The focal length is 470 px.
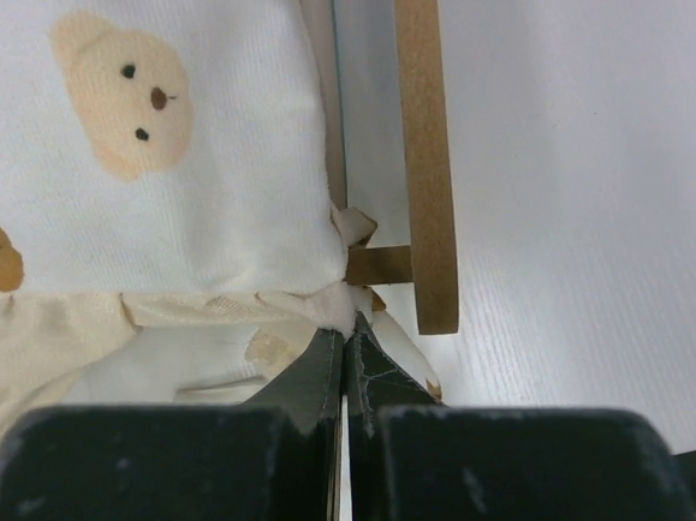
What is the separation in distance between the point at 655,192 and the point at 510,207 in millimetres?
77

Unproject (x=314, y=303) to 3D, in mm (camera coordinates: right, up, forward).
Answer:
(-10, -13, 137)

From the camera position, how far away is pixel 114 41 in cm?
12.9

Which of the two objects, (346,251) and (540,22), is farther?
(540,22)

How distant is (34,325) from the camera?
0.178 m

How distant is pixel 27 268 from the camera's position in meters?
0.157

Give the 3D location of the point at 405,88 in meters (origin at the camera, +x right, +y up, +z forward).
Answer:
(0.015, 0.046, 0.126)

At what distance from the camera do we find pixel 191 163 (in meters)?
0.139

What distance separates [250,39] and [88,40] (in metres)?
0.044

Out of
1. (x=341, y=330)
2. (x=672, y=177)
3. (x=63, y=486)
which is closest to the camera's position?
(x=63, y=486)

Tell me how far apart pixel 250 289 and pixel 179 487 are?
117 millimetres

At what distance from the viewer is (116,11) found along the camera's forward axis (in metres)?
0.128

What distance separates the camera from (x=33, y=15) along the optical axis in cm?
12.7

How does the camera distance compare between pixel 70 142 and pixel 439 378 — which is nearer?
pixel 70 142

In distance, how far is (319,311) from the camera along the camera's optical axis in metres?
0.135

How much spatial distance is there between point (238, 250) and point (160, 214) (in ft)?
0.083

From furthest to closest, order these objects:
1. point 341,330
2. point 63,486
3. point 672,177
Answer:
1. point 672,177
2. point 341,330
3. point 63,486

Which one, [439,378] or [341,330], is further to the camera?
[439,378]

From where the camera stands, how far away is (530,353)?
26.1 cm

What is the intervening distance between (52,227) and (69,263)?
1.3 cm

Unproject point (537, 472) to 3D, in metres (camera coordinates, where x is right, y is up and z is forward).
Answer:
(0.013, -0.014, 0.031)

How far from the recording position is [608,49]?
257mm

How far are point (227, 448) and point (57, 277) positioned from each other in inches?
6.11
